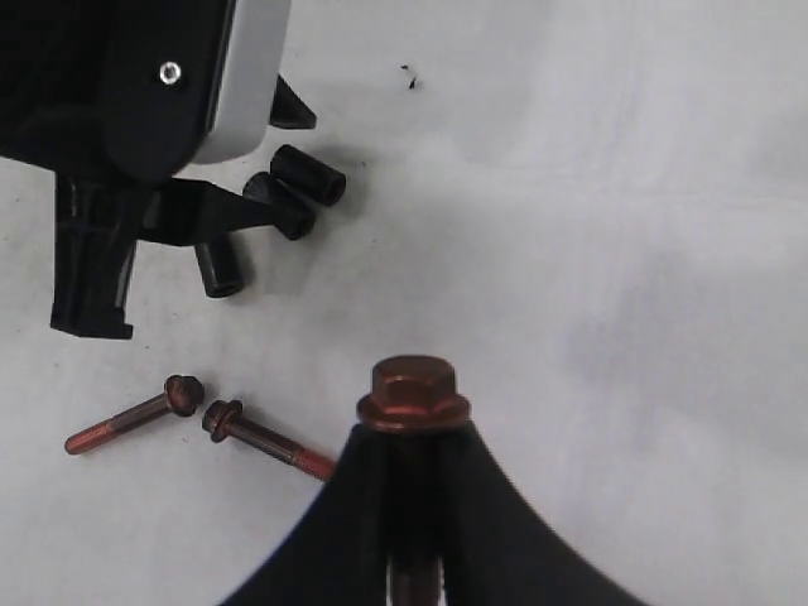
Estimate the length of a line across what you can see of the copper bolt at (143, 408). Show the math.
Real size ≈ 6.2 cm
Edge pixels: (85, 429), (203, 388)
Size in pixels = sqrt((203 - 85)^2 + (429 - 388)^2) = 125 px
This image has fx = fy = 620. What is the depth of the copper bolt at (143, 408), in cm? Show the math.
Distance from the camera = focal length * real size / size in pixels = 620 * 6.2 / 125 = 30.8 cm
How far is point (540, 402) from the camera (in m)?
0.261
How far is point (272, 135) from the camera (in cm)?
31.0
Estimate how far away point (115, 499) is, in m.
0.296
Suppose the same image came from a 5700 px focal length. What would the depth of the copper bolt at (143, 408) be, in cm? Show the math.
Distance from the camera = focal length * real size / size in pixels = 5700 * 6.2 / 125 = 282.7 cm
